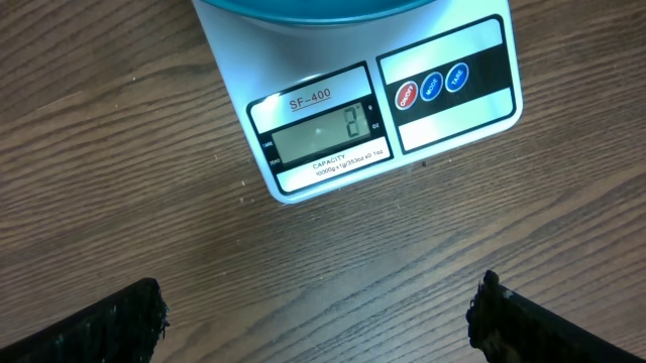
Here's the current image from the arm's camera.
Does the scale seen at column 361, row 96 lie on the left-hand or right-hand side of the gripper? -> right
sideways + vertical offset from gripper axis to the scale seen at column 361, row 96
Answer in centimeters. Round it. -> right by 2 cm, up by 4 cm
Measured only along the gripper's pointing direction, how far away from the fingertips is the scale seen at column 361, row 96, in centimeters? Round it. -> 11 cm
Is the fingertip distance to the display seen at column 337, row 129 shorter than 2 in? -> no
